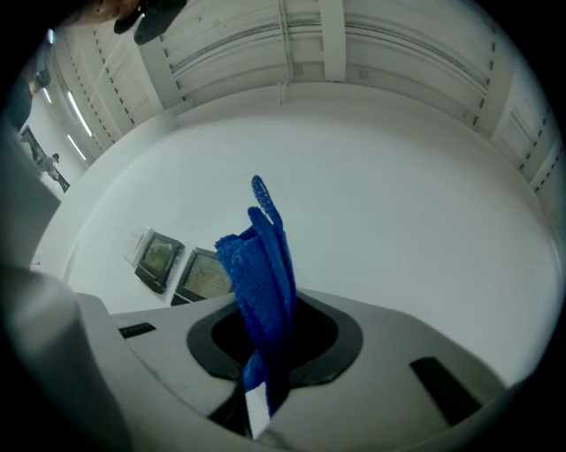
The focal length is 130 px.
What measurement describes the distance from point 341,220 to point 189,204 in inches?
11.08

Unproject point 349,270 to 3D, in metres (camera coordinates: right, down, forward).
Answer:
(0.073, 0.051, 0.133)

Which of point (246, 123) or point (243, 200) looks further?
point (246, 123)

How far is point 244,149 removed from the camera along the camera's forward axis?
343mm

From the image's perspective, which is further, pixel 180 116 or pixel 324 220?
pixel 180 116

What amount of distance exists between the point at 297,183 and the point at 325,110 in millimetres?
577

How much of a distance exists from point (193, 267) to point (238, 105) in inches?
48.72

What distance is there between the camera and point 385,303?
0.348 feet

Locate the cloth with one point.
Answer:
(263, 264)

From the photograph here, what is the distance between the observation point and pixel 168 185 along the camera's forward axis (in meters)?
0.308

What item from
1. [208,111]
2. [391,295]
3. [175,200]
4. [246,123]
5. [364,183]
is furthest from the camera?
[208,111]

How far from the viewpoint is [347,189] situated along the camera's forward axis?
20.2cm

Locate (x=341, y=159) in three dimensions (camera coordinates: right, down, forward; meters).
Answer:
(0.125, -0.138, 0.255)

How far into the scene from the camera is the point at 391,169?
0.221 meters

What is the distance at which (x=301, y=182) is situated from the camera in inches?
8.89

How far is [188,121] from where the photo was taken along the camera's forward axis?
948 mm

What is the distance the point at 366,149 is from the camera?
273mm

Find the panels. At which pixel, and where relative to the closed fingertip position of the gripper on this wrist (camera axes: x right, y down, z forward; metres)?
[206,275], offset (-0.086, 0.010, 0.036)

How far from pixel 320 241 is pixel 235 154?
324mm
